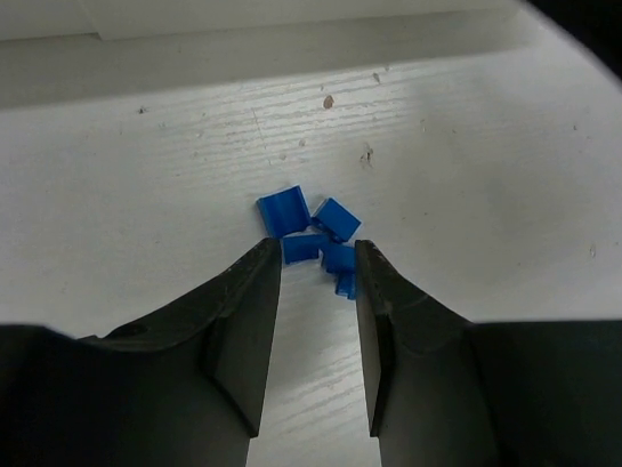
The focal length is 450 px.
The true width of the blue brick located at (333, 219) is 1.1 cm.
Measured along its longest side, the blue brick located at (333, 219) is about 1.6 cm.
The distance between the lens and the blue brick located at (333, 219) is 16.8 cm.
